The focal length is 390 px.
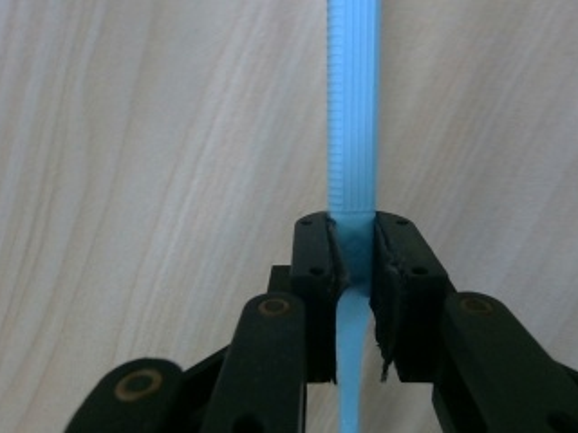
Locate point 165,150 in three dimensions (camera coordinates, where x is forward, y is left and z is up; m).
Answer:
(0.141, 0.043, 0.023)

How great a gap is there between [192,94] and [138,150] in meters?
0.028

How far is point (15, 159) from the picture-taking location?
0.486 ft

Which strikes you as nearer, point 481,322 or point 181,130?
point 481,322

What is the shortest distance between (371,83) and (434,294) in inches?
1.74

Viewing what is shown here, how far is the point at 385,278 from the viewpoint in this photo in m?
0.080

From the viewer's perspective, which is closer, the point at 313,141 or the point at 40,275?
the point at 313,141

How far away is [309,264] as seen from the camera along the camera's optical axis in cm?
7.6

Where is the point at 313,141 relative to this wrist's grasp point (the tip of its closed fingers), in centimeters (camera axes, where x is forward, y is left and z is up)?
(2.2, 1.0, 3.3)

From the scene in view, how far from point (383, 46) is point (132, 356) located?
14.9 cm

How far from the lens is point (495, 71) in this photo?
12.2 cm

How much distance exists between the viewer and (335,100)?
81mm

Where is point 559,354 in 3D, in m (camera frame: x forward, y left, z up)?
(0.141, -0.103, -0.053)

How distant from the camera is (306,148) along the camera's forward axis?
0.135 m

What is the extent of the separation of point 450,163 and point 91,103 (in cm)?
12.6

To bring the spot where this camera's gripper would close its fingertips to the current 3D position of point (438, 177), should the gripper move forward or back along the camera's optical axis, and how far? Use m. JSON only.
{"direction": "forward", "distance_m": 0.019}

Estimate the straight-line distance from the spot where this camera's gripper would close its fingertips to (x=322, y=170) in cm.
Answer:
3.4

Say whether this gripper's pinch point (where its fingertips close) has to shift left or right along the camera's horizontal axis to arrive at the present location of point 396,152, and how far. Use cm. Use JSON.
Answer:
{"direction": "right", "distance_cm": 1.8}

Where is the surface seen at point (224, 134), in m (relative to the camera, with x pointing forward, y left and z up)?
(0.137, 0.022, 0.028)

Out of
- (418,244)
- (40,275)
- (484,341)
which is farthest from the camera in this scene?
(40,275)

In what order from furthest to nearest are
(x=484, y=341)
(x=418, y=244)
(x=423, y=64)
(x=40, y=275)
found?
(x=40, y=275)
(x=423, y=64)
(x=418, y=244)
(x=484, y=341)

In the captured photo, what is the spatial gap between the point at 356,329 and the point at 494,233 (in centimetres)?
7.1

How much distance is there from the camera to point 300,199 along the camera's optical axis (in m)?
0.139

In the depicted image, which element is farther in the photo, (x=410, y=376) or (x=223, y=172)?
(x=223, y=172)

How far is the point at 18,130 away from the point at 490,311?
0.160 metres

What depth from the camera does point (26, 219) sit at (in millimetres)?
153

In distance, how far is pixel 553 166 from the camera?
12.6cm
